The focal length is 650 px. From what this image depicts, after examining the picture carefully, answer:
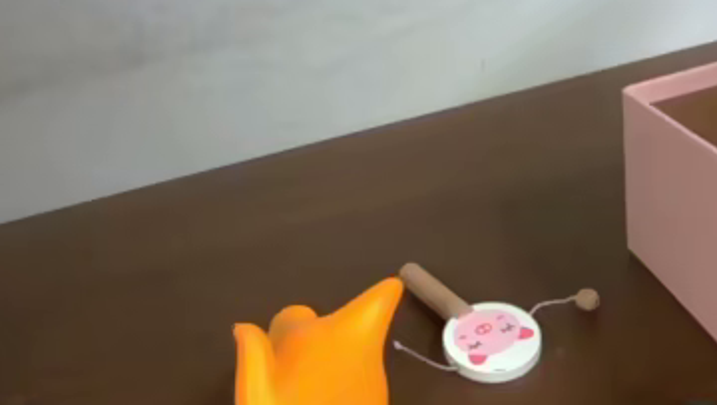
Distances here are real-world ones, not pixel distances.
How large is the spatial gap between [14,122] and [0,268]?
0.137 m

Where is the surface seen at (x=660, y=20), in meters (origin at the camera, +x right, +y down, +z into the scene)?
(0.284, -0.171, 0.605)

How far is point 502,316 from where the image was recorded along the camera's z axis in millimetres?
339

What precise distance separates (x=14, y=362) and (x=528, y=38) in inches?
19.63

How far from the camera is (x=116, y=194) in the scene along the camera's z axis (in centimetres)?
64.3

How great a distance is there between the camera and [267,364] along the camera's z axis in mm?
273

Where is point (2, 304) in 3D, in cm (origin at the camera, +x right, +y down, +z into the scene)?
(-27.9, 8.0, 50.7)

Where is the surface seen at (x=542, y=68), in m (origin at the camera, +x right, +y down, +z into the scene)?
(0.177, -0.128, 0.618)

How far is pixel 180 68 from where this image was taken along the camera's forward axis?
23.28 inches

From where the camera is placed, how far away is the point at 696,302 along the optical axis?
315 millimetres

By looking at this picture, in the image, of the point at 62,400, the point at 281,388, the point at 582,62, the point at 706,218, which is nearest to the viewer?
the point at 281,388

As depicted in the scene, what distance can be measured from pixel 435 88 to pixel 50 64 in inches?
13.82

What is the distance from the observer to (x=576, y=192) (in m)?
0.443

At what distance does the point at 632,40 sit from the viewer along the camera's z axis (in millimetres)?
611

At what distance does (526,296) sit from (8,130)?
0.499m

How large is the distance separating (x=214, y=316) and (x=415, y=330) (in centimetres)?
14.0

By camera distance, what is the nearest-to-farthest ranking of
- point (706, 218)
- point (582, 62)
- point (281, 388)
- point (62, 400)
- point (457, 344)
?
point (281, 388)
point (706, 218)
point (457, 344)
point (62, 400)
point (582, 62)

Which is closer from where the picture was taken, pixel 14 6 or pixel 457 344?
pixel 457 344

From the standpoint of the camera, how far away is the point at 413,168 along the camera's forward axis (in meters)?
0.533

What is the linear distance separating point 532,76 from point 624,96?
29.9 centimetres

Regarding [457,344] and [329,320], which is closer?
[329,320]

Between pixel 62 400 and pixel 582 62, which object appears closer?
pixel 62 400

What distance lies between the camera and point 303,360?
10.81 inches
